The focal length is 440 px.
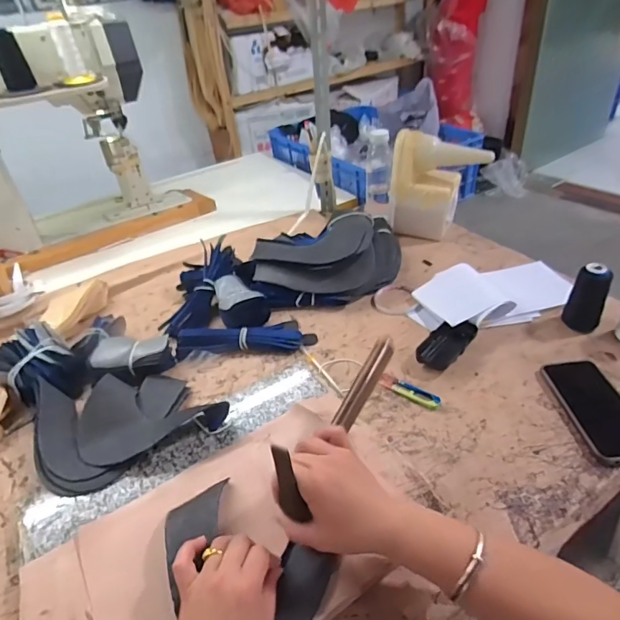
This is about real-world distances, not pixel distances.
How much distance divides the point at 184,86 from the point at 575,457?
2395mm

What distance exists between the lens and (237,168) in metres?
1.32

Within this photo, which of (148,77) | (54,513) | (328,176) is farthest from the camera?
(148,77)

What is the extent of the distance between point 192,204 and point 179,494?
30.85 inches

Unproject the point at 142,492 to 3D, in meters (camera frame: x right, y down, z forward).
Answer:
(-0.194, 0.211, 0.504)

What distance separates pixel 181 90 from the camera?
226.4cm

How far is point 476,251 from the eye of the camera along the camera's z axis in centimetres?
87.9

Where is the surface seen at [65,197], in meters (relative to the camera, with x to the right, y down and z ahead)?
(-1.336, -0.614, 2.385)

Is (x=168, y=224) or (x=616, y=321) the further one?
(x=168, y=224)

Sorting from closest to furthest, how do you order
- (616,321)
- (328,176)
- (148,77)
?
(616,321) < (328,176) < (148,77)

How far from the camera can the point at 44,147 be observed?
2257 mm

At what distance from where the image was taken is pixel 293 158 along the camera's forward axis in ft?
4.54

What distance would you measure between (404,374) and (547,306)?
0.28 meters

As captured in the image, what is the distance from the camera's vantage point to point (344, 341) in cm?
70.8

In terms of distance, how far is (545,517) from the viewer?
0.46m

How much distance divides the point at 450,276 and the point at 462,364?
19.0 cm

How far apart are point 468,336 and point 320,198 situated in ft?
1.69

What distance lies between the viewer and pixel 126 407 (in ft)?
1.94

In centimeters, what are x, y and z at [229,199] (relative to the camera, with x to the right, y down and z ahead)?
(-20.6, -28.5, 112.1)

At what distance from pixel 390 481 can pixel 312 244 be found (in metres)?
0.45

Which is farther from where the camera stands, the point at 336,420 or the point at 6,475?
the point at 6,475

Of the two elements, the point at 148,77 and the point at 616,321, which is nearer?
the point at 616,321

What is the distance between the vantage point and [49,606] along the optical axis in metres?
0.41
